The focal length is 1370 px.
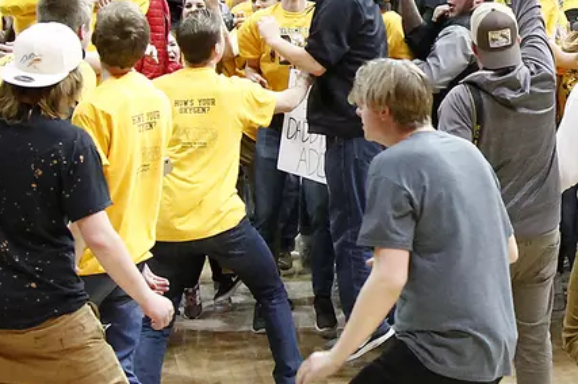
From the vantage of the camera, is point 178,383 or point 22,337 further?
point 178,383

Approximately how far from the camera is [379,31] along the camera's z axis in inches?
226

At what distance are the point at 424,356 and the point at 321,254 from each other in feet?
10.6

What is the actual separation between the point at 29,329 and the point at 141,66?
2.53 m

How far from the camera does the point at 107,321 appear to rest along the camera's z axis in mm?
4415

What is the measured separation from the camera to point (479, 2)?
4976mm

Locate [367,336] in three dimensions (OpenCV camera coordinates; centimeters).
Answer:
(19, 35, 333)

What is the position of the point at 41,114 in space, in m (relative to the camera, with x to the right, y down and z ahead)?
(-0.64, -0.20, 3.57)

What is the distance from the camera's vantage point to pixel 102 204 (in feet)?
11.5

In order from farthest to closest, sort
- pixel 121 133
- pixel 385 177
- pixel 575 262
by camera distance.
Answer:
pixel 575 262
pixel 121 133
pixel 385 177

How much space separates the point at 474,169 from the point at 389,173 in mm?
236

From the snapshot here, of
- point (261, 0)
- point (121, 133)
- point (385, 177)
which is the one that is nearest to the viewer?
point (385, 177)

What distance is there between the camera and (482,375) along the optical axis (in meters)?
3.42

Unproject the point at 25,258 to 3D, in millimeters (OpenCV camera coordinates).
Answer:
(-673, 171, 3542)

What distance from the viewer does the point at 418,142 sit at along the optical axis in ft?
11.1

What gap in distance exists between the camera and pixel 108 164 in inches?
165

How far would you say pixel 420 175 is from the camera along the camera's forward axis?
334 centimetres

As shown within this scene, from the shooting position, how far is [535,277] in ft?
15.1

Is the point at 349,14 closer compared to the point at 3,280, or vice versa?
the point at 3,280

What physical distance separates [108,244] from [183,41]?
1.87 m

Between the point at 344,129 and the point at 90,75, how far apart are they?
1.55 metres

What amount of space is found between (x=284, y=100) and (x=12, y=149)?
209 centimetres

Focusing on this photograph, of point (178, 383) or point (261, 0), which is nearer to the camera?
point (178, 383)
